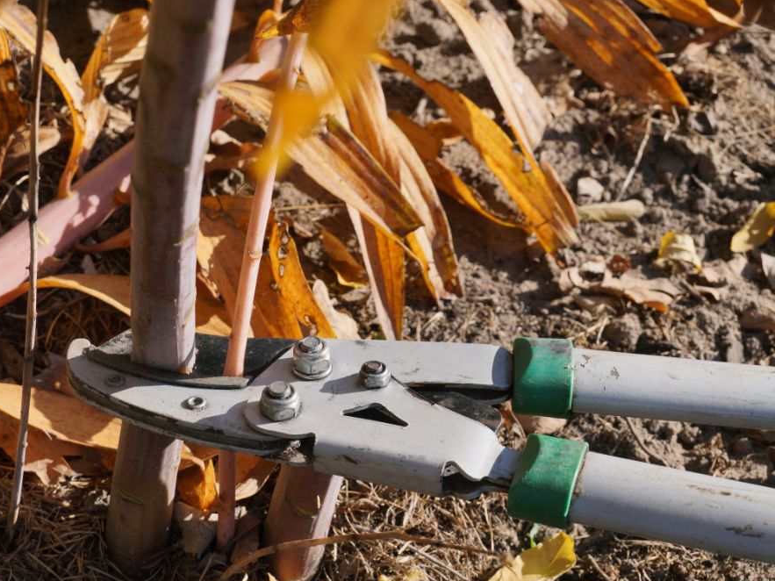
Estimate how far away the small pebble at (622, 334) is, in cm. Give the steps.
Endpoints: (602, 331), (642, 331)
Physical span ≈ 2.0 cm
Span in the image = 642 - 602 = 40 px
Focal length ≈ 1870 px
Depth = focal length × physical span / span in the image = 1870 × 2.0 / 40 = 93.5 cm
